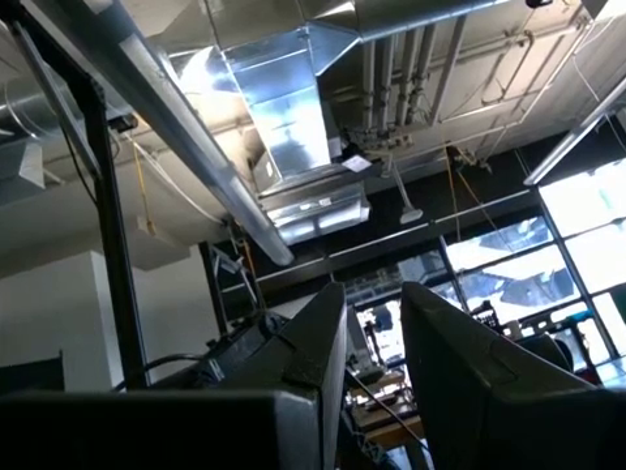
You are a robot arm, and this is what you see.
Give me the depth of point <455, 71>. Approx. 3036 mm.
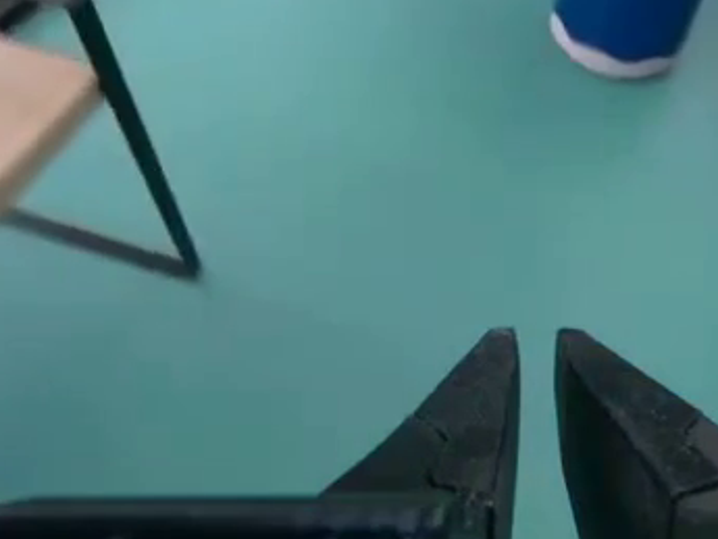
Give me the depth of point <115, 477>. Approx. 333 mm.
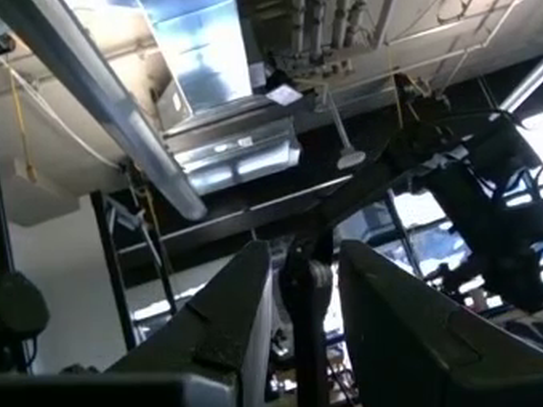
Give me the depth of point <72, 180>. Approx. 3685 mm.
